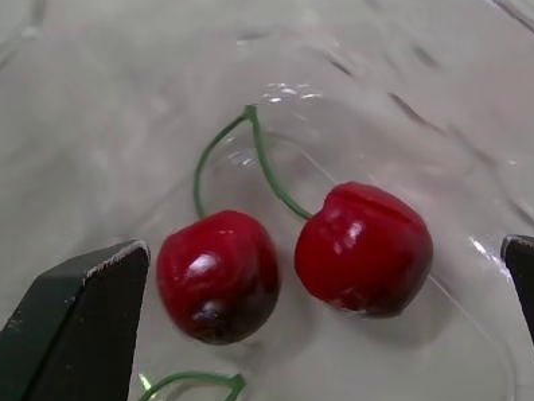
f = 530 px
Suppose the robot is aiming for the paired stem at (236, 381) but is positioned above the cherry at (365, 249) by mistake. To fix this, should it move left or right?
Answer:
left
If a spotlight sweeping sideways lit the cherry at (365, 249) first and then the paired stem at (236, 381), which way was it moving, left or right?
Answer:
left
